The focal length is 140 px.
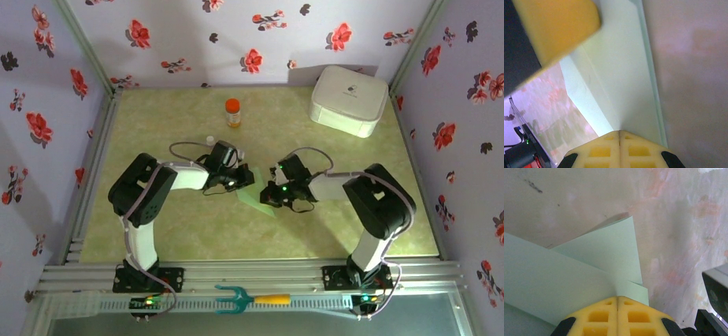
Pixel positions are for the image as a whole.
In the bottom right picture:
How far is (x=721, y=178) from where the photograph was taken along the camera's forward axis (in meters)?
0.231

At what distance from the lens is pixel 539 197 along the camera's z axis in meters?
0.054

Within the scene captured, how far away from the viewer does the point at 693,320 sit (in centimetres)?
26.0

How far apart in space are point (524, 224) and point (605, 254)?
0.042 meters

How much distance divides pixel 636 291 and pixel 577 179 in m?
0.086

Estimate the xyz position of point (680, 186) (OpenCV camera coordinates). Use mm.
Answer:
(64, -65, 134)

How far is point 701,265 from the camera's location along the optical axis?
0.758 feet

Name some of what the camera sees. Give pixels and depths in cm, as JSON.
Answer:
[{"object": "green sheet", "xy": [600, 252], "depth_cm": 7.7}]

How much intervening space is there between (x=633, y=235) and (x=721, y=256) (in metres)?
0.360

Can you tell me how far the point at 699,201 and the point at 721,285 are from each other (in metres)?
0.122

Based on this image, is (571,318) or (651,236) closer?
(571,318)

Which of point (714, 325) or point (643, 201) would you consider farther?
point (714, 325)

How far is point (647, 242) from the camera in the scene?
4.35 inches

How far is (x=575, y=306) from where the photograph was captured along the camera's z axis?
0.230ft

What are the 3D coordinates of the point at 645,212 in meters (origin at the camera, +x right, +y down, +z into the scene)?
(0.022, -0.029, 0.102)

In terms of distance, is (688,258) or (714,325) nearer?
(714,325)

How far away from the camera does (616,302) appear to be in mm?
80

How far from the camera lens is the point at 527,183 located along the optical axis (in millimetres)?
51
